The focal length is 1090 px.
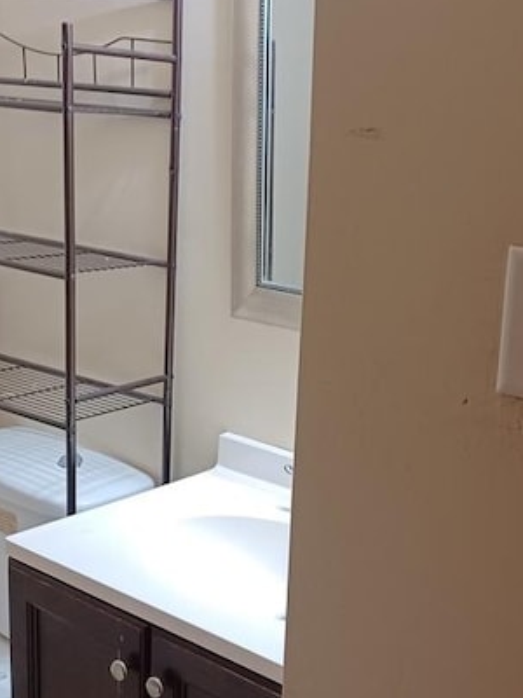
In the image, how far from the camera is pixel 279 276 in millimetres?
1816

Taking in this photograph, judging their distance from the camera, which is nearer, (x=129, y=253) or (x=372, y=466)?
(x=372, y=466)

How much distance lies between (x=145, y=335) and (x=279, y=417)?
350mm

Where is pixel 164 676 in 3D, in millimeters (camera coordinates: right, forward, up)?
(-127, 1393, -427)

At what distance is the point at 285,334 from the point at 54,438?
23.8 inches

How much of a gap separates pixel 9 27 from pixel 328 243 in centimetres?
146

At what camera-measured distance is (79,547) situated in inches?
61.8

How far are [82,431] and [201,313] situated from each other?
0.42 m

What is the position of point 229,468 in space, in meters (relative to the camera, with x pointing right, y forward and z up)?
(-0.06, 1.90, -0.21)

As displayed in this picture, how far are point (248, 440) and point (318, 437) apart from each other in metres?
0.94

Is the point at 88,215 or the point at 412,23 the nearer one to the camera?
the point at 412,23

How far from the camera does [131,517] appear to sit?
1698 mm

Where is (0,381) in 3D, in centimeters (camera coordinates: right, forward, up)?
(-54, 226, -7)

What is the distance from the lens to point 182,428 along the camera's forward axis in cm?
202

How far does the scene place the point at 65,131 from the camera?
1.77 m

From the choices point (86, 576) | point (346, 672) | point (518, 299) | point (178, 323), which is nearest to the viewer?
point (518, 299)

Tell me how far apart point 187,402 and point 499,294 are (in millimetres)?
1235

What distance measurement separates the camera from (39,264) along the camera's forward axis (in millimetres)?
2071

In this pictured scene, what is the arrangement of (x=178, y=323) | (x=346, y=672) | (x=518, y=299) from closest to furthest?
(x=518, y=299)
(x=346, y=672)
(x=178, y=323)

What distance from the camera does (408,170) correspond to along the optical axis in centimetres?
85

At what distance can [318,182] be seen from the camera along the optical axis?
35.8 inches

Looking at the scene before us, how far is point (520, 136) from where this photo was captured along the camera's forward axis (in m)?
0.79
